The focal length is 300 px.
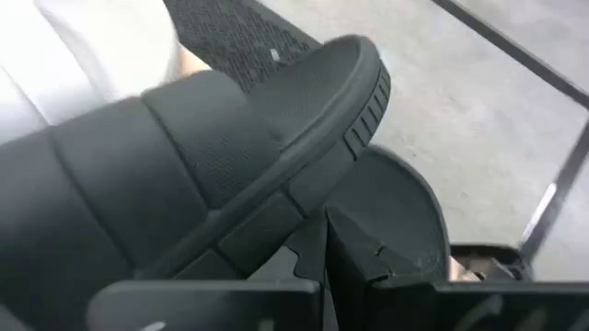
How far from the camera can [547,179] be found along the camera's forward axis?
1.291 m

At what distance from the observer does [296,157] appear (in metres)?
0.099

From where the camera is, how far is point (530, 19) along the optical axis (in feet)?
4.966

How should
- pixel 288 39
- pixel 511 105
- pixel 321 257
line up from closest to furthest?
pixel 321 257
pixel 288 39
pixel 511 105

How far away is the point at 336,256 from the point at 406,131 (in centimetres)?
130.8

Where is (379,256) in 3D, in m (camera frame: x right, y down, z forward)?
(0.019, 0.021, 0.069)

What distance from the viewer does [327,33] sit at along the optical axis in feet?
4.565

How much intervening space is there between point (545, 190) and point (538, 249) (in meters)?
0.259

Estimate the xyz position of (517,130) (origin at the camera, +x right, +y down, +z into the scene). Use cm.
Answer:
(100.6, -16.7, 134.3)

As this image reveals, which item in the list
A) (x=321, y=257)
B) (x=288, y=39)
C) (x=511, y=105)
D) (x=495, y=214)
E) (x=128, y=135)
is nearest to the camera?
(x=321, y=257)

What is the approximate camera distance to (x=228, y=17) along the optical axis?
26.80 inches

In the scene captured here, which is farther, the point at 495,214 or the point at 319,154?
the point at 495,214

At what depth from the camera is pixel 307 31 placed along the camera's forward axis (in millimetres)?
1387

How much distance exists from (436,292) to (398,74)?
1.470 m

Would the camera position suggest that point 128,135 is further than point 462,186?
No

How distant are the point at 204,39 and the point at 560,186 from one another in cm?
153.8

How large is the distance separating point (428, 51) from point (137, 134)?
1.580 metres

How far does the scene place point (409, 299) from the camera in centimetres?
4.4

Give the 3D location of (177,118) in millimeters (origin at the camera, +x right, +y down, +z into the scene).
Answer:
(-36, -15, 92)

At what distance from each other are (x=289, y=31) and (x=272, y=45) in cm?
5.5

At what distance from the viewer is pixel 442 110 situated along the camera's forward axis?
1335 millimetres

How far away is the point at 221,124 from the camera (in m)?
0.095

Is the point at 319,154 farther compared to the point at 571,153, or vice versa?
the point at 571,153
